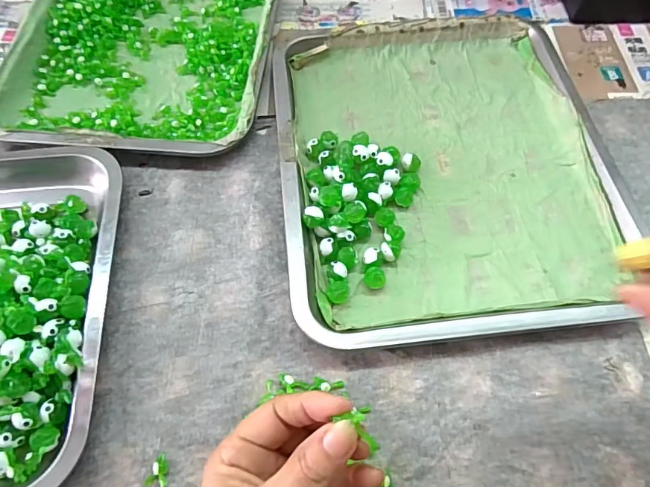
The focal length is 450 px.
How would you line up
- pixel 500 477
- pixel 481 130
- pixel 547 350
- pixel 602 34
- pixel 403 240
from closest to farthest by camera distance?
pixel 500 477 → pixel 547 350 → pixel 403 240 → pixel 481 130 → pixel 602 34

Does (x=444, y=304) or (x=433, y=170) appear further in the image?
(x=433, y=170)

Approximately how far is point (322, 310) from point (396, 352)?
58 mm

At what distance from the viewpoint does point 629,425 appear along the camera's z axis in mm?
288

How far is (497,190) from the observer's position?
37.0cm

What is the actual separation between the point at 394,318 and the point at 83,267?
226 millimetres

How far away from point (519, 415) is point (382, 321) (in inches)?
4.07

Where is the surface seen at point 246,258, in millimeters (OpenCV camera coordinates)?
(-59, 11, 342)

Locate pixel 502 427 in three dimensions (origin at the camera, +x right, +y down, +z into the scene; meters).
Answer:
(0.112, 0.116, 0.288)

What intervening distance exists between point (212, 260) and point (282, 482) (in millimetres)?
188

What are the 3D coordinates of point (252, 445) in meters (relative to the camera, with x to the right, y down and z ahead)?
(-0.034, 0.095, 0.214)

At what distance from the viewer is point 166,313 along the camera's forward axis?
32.4cm

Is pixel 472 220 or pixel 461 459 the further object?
pixel 472 220

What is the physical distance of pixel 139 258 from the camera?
0.346 meters

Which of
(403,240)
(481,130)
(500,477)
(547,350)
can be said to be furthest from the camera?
(481,130)

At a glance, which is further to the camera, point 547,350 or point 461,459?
point 547,350

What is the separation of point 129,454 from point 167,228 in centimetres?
16.1

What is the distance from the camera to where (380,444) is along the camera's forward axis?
284 millimetres

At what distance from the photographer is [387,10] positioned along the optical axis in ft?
1.576

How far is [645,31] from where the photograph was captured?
461mm

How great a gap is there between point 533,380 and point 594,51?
34.2 centimetres

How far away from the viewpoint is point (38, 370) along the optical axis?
28.1 cm

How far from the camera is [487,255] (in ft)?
1.127
